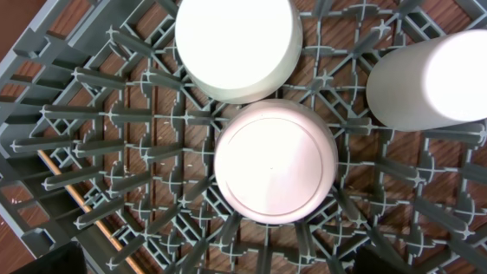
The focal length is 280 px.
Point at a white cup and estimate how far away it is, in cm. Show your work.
Pixel: (433, 79)
Endpoints: (427, 41), (444, 126)
Apparent size = sqrt((444 - 427)**2 + (126 - 41)**2) = 87 px
Physical size ~ 6.1 cm
Distance = focal length * physical size / apparent size = 280 * 6.1 / 87 = 19.6 cm
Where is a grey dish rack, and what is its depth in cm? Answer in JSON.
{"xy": [137, 168], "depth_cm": 36.0}
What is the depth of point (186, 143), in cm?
34.2
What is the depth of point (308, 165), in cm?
22.5
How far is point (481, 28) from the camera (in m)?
0.258
